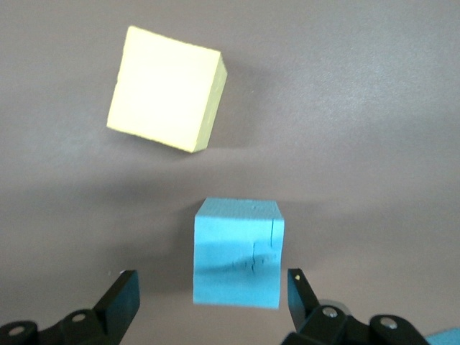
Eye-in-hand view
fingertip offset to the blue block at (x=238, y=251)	right: 1.6 centimetres / up: 0.6 centimetres / forward: 2.0 centimetres
